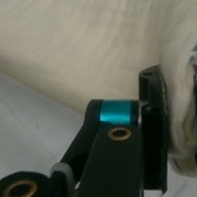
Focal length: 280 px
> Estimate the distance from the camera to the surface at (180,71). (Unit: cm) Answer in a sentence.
The range from the camera to the surface at (180,71) is 8.3 centimeters.
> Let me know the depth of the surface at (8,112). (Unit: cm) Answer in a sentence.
The image puts the surface at (8,112) at a depth of 23.6 centimeters.
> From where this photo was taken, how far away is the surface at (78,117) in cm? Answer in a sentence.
The distance between the lens and the surface at (78,117) is 22.2 centimeters.
